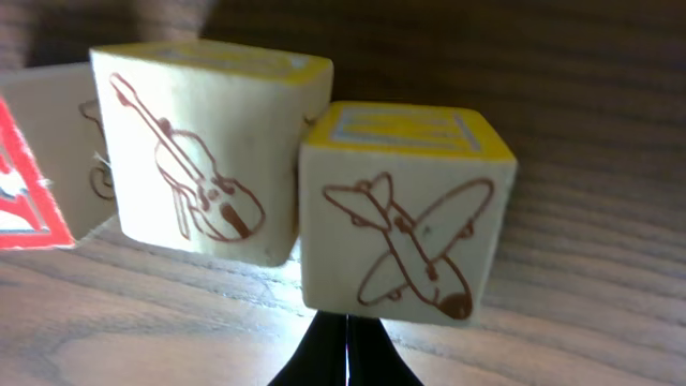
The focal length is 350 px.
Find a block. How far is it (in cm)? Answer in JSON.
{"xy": [408, 166], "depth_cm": 4.7}
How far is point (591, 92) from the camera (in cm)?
6.6
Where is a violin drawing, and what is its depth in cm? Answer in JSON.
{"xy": [218, 205], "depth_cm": 5.4}
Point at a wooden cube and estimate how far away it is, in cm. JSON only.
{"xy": [56, 181], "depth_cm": 5.9}
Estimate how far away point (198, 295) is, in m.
0.105
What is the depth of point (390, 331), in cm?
10.0
